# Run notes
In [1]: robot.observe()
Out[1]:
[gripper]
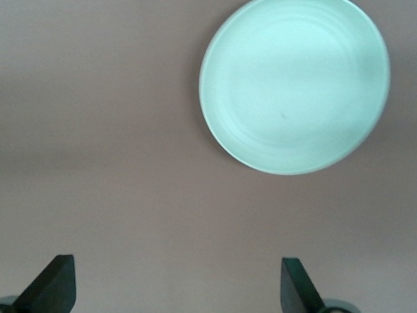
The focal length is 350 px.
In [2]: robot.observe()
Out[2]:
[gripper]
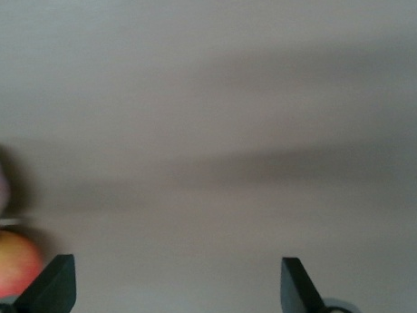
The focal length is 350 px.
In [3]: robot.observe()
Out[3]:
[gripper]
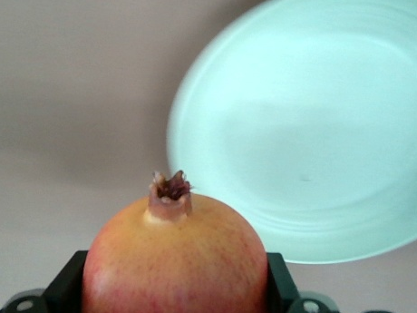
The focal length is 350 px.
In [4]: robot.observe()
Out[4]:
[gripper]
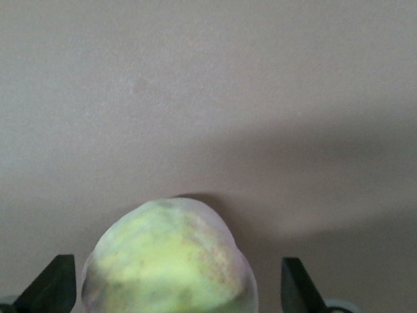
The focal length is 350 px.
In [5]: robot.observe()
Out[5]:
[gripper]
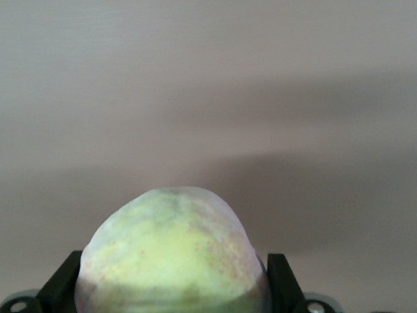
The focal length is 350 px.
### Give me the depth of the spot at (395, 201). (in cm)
26.3 centimetres.

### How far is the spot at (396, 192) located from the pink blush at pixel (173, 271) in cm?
20.9 centimetres.

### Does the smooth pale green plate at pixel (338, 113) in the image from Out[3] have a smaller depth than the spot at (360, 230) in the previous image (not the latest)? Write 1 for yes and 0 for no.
0

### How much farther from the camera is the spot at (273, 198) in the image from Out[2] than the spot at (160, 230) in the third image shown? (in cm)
19.3 centimetres.

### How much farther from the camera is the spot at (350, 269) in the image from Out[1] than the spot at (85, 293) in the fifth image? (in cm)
42.9 centimetres.

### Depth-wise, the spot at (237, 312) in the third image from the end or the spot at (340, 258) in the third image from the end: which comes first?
The spot at (237, 312) in the third image from the end.

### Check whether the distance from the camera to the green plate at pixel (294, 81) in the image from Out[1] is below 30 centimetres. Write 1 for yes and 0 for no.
0

